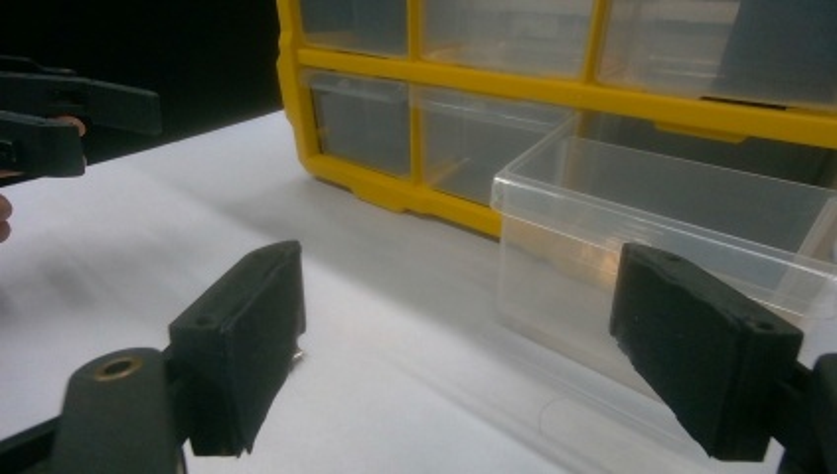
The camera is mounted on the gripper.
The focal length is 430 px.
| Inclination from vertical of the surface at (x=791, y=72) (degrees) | 0 degrees |
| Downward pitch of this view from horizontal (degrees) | 33 degrees |
